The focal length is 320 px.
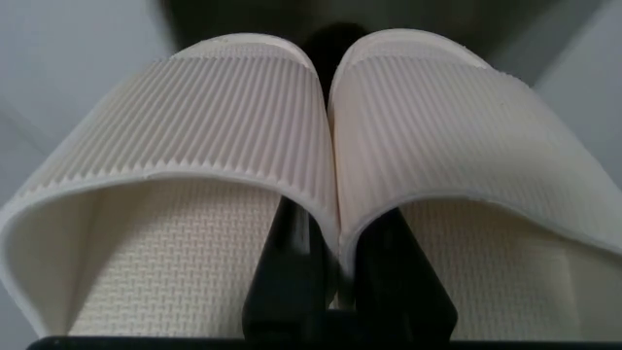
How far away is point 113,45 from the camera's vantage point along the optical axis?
0.292m

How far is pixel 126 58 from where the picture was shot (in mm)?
304

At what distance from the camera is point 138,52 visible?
0.292 meters
